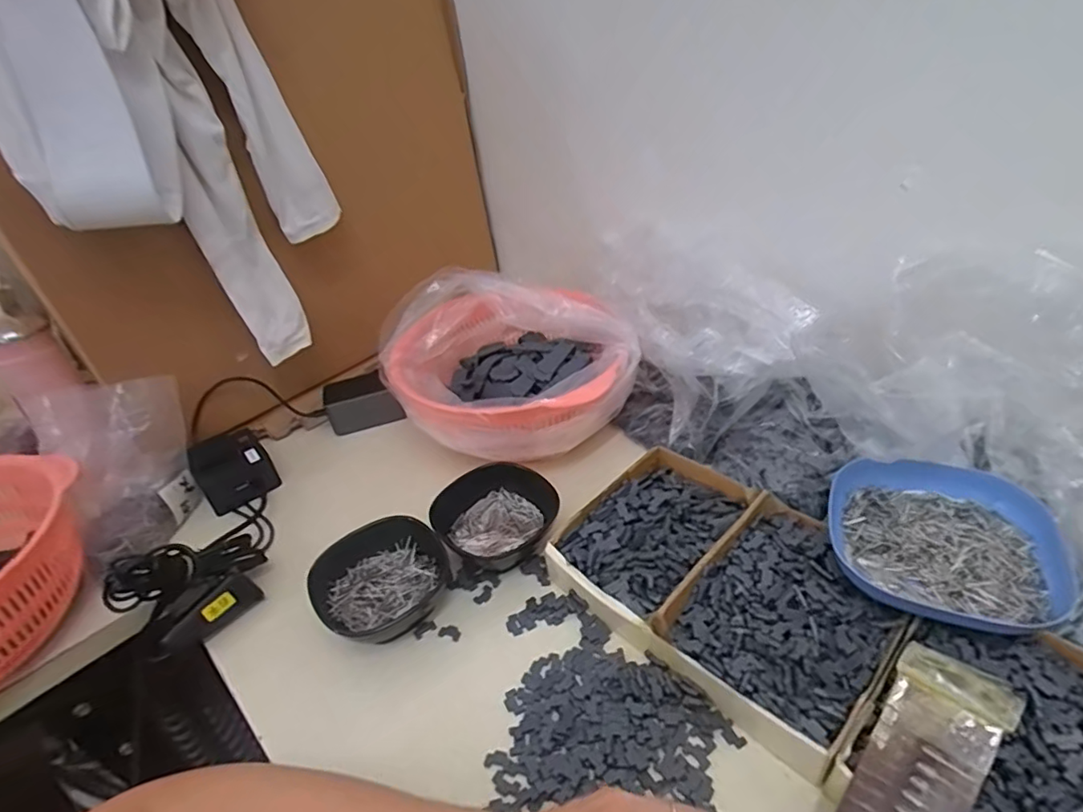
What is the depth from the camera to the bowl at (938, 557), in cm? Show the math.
Opposite edges: (827, 523), (1074, 568)
Physical size across the line of sight ~ 18.5 cm
Size in the image = sqrt((1074 - 827)**2 + (568 - 523)**2) = 251 px
Focal length ~ 560 px
Depth = focal length * physical size / size in the image = 560 * 18.5 / 251 = 41.3 cm
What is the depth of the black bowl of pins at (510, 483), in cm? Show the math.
Opposite edges: (532, 469), (461, 557)
Physical size across the line of sight ~ 10.5 cm
Size in the image = sqrt((532 - 461)**2 + (557 - 469)**2) = 113 px
Depth = focal length * physical size / size in the image = 560 * 10.5 / 113 = 52.0 cm
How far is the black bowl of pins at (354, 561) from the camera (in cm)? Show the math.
Opposite edges: (320, 620), (440, 540)
Physical size across the line of sight ~ 12.3 cm
Size in the image = sqrt((440 - 320)**2 + (620 - 540)**2) = 144 px
Depth = focal length * physical size / size in the image = 560 * 12.3 / 144 = 47.8 cm
